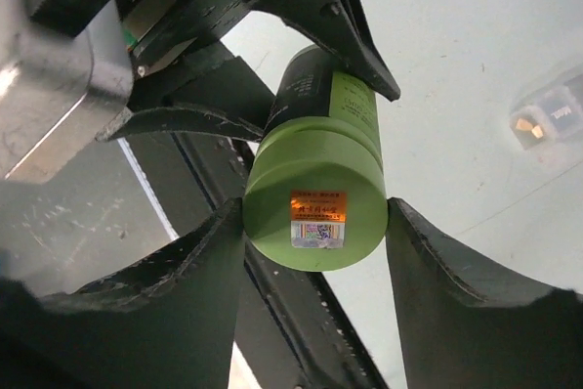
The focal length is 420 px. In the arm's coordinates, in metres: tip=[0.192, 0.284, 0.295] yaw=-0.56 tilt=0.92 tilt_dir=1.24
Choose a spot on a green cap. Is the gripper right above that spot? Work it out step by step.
Green cap: at (315, 189)
Going straight down, the gripper lands at: (317, 204)
Error right in the image ≈ 0.005 m
Error up in the image ≈ 0.007 m
Image right, in the arm's axes = (cos(yaw), sin(yaw)) = (cos(-0.56), sin(-0.56)) = (0.847, -0.531)
Image up, in the arm's axes = (-sin(yaw), cos(yaw)) = (0.531, 0.847)
Move = error right * image right + error up * image up = 0.005 * (0.847, -0.531) + 0.007 * (0.531, 0.847) = (0.008, 0.003) m
Target = tip + move = (0.192, 0.284) + (0.008, 0.003) = (0.200, 0.287) m
Length of the move = sqrt(0.008^2 + 0.003^2) = 0.009 m
Lined up (within 0.02 m)? 0.009 < 0.02, so yes
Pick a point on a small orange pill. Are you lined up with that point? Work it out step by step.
Small orange pill: at (522, 125)
Going straight down, the gripper lands at: (317, 204)
Error right in the image ≈ 0.114 m
Error up in the image ≈ 0.046 m
Image right, in the arm's axes = (cos(yaw), sin(yaw)) = (cos(-0.56), sin(-0.56)) = (0.847, -0.531)
Image up, in the arm's axes = (-sin(yaw), cos(yaw)) = (0.531, 0.847)
Move = error right * image right + error up * image up = 0.114 * (0.847, -0.531) + 0.046 * (0.531, 0.847) = (0.121, -0.022) m
Target = tip + move = (0.192, 0.284) + (0.121, -0.022) = (0.313, 0.262) m
Length of the move = sqrt(0.121^2 + (-0.022)^2) = 0.123 m
Lined up (within 0.02 m)? 0.123 >= 0.02, so no
